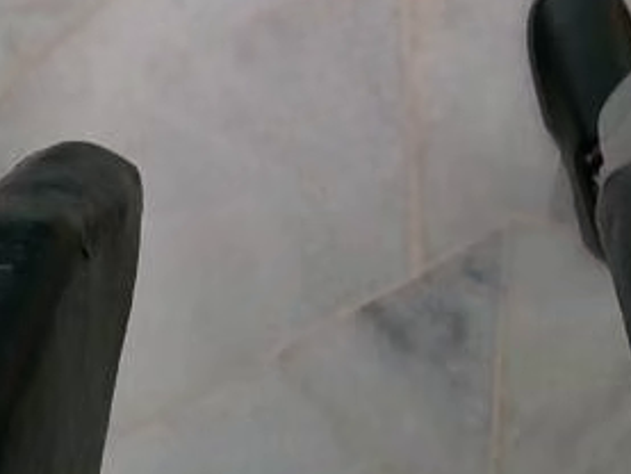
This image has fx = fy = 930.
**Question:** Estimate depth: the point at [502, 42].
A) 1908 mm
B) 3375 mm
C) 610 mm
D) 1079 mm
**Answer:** C

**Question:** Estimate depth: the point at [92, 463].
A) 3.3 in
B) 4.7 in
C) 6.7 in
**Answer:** A

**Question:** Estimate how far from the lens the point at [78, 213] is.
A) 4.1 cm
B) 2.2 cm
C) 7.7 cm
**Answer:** C

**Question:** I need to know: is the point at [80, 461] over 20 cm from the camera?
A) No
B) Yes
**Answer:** A

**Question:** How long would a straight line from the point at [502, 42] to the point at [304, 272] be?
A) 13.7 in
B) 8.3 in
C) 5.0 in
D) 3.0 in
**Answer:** B

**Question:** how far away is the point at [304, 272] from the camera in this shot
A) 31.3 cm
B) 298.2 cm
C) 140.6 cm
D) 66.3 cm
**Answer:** D

